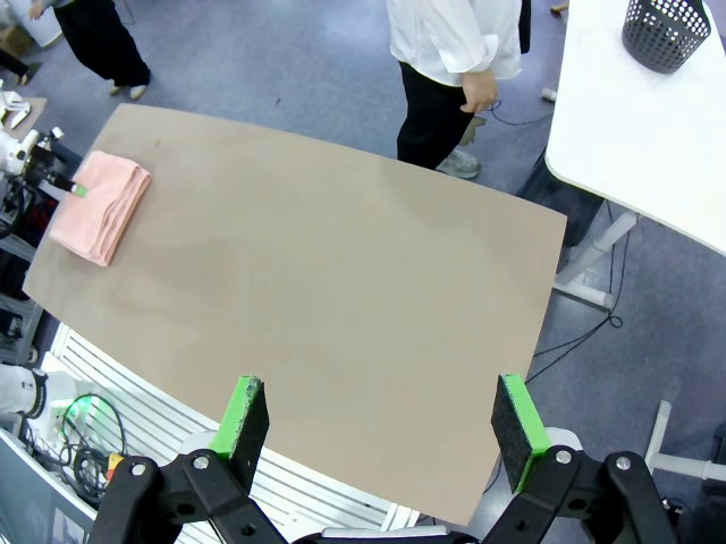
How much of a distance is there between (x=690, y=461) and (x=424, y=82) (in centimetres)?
157.0

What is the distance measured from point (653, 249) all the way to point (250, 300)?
68.73 inches

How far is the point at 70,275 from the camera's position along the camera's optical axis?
820 millimetres

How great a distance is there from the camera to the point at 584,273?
1568 millimetres

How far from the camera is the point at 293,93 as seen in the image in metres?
2.00

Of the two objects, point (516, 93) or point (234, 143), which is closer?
point (234, 143)

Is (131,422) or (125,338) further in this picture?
(131,422)

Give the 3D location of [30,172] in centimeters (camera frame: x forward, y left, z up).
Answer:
(69.0, 76.7, 24.5)

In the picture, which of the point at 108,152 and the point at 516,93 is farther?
the point at 516,93

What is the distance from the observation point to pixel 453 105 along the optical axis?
3.321 ft

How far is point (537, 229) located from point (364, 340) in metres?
0.38

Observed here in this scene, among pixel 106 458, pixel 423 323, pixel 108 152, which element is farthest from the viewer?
pixel 108 152

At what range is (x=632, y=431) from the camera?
4.462 ft

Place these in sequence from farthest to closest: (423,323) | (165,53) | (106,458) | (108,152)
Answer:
(165,53) > (108,152) > (106,458) > (423,323)

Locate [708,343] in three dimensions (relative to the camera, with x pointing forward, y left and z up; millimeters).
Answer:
(1399, -1583, -296)

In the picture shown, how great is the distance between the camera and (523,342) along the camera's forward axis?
0.67m

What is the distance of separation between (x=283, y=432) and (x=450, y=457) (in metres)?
0.29

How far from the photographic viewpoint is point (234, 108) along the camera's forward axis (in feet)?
6.64

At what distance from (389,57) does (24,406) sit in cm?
221.3

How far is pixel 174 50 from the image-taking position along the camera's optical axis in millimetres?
2289

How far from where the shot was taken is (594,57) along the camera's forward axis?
2.777 ft

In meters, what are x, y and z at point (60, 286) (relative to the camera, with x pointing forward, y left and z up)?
(0.816, 0.750, -0.016)

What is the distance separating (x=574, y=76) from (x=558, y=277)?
81.9cm
